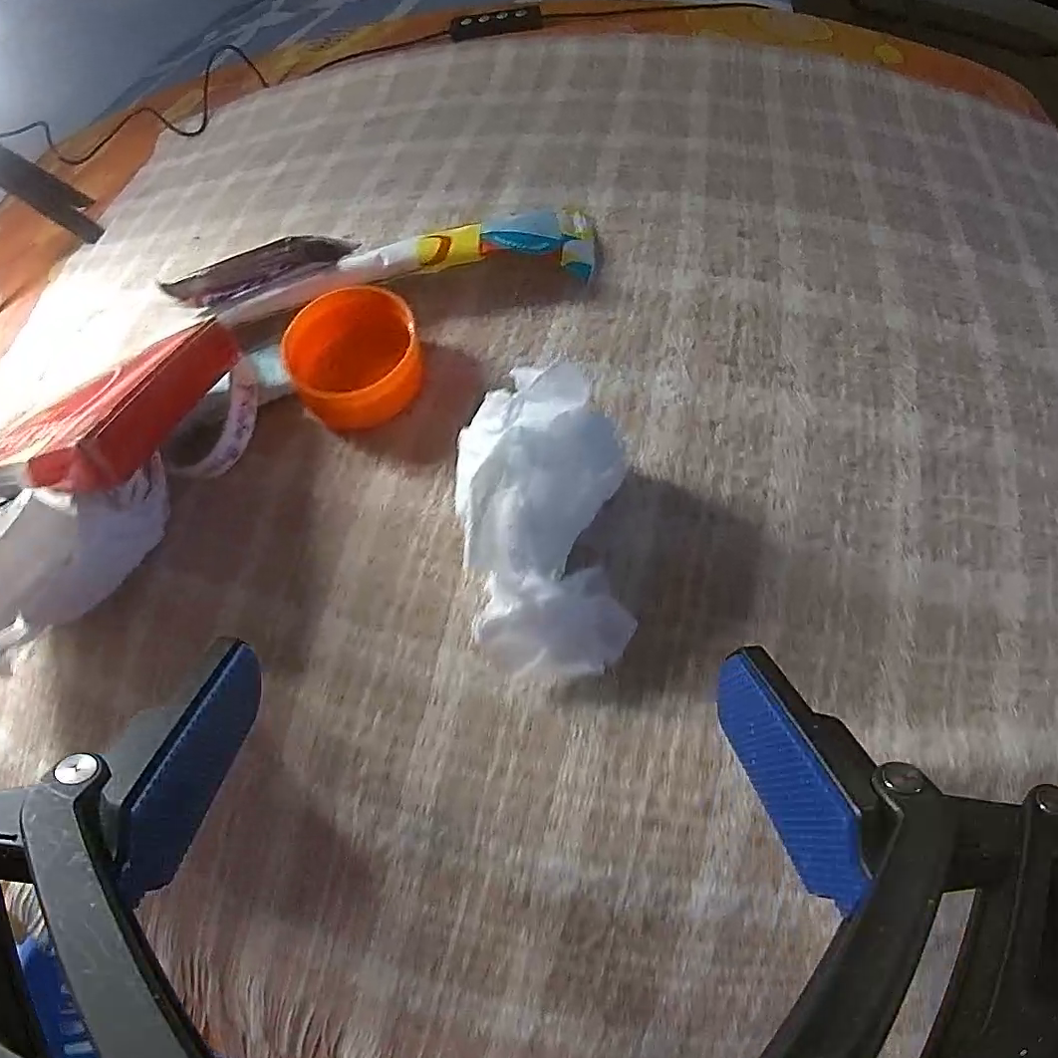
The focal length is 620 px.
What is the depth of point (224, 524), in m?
0.21
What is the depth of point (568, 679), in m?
0.16
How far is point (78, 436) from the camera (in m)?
0.15
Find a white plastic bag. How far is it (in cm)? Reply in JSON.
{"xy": [542, 460], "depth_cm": 13.8}
